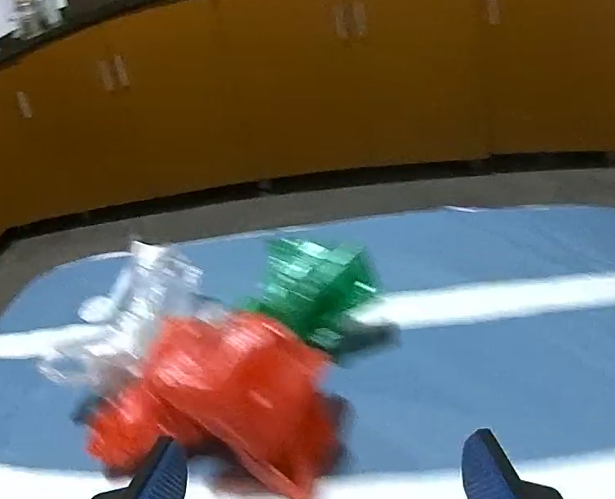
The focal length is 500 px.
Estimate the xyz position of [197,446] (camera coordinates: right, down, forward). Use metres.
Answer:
(-0.057, 0.099, 0.238)

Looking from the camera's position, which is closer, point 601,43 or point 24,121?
point 601,43

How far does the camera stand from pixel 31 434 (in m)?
0.26

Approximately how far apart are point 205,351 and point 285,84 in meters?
1.38

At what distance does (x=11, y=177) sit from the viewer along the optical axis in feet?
5.66

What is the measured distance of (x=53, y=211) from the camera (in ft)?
5.89

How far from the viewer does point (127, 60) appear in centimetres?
145.4

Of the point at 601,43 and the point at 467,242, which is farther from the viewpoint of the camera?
the point at 601,43

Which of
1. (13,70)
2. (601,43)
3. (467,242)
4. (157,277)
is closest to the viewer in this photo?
(157,277)

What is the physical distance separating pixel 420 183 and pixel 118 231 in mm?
1061

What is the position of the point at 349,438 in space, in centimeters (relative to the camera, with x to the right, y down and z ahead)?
(2.0, 8.9, 22.6)

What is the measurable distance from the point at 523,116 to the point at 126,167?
130.9 cm

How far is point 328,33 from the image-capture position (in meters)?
1.36

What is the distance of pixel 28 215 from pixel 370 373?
6.422 ft

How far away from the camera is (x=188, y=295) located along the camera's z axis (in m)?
0.32

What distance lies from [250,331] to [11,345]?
27.6cm

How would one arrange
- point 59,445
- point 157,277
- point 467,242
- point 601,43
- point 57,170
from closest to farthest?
1. point 59,445
2. point 157,277
3. point 467,242
4. point 601,43
5. point 57,170

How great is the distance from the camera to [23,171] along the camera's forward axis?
1.71 metres

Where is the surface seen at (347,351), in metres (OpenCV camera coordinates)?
(0.022, 0.057, 0.277)

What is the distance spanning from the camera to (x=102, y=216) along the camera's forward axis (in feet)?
6.20

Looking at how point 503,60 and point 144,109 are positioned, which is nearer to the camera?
point 503,60

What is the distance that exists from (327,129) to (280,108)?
0.16m

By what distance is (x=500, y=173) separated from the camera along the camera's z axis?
1538mm
